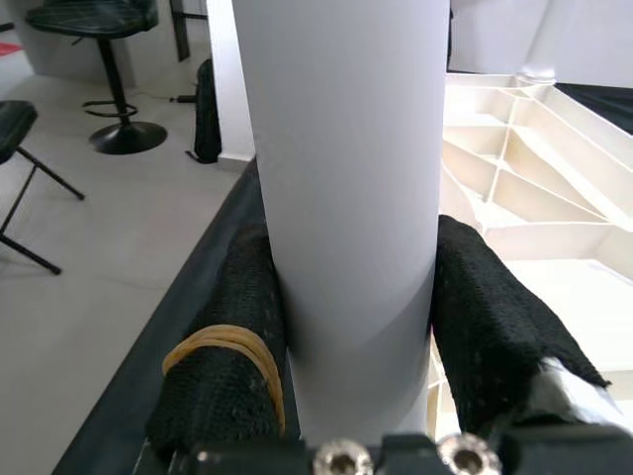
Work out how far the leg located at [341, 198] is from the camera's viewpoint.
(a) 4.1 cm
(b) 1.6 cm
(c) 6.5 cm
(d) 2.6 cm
c

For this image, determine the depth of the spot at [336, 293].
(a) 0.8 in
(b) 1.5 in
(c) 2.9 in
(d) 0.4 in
c

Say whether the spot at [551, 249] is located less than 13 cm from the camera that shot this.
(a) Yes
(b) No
b

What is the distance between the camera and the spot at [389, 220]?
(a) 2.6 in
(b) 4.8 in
a

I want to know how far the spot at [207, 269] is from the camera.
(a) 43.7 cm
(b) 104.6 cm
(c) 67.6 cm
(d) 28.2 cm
d

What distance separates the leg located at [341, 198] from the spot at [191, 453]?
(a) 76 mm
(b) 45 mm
b

